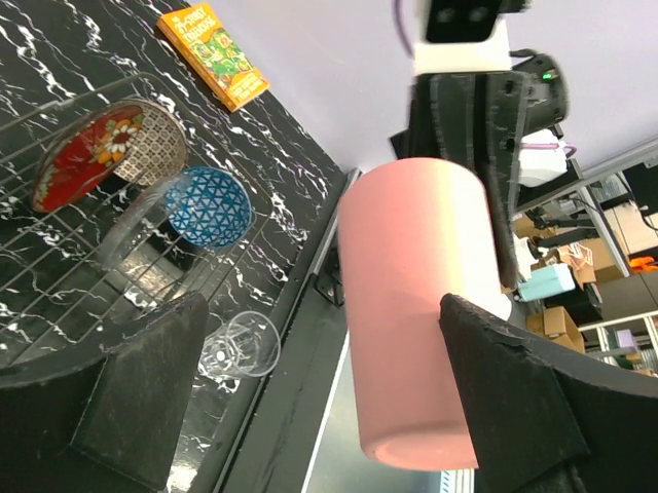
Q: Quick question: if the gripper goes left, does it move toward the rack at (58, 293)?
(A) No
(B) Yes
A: B
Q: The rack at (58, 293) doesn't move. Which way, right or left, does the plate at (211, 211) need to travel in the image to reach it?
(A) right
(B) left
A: B
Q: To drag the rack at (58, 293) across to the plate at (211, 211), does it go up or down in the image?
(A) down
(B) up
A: B
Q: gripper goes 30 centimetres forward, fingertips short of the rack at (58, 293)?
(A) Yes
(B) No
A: B
